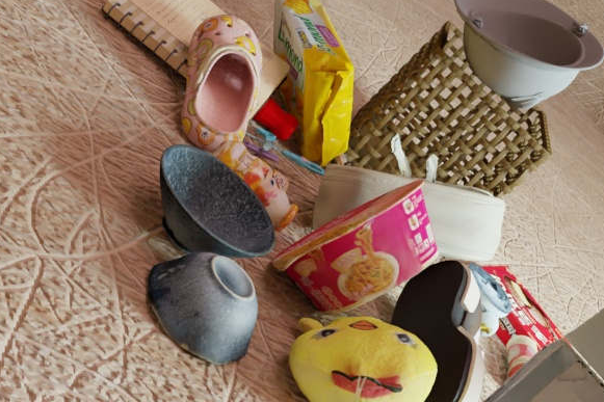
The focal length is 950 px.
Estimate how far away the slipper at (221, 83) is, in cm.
110.6
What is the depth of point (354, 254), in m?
0.950
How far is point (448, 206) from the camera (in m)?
1.090
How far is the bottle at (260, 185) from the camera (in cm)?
101.6
